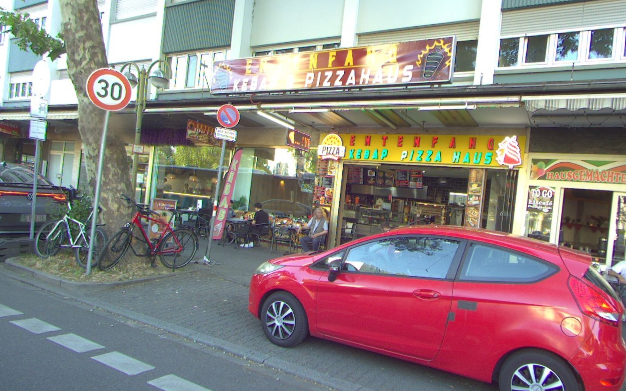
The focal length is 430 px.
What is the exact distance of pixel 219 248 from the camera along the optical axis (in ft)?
36.6

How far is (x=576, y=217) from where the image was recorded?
12.5 metres

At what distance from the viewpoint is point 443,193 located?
50.5 feet

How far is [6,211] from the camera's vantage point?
7.95m

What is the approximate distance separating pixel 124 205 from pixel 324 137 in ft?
18.3

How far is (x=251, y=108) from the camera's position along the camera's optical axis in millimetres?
9896

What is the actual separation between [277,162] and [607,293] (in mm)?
9730

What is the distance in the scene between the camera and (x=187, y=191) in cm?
1989

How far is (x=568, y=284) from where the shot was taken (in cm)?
338

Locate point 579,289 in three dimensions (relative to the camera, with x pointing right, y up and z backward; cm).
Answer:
(218, -74, -336)

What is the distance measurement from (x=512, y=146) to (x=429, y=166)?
5.94ft

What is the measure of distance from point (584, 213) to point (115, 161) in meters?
12.7

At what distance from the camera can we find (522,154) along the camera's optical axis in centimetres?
871

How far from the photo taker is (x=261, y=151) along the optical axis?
43.7ft

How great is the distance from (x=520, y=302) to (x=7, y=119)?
18348 mm

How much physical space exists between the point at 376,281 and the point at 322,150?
7421 millimetres

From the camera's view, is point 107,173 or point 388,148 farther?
point 388,148

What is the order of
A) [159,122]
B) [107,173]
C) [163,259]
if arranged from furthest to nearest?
[159,122] → [163,259] → [107,173]

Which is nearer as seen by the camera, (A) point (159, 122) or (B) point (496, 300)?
(B) point (496, 300)

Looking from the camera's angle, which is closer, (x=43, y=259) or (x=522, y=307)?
(x=522, y=307)

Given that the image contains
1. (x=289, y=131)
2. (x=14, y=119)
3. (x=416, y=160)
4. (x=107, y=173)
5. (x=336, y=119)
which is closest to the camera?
(x=107, y=173)

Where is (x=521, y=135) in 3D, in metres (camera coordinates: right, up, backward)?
(4.35, 1.21, -8.80)

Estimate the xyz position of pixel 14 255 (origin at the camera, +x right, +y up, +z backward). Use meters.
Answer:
(-5.00, -0.99, -7.34)
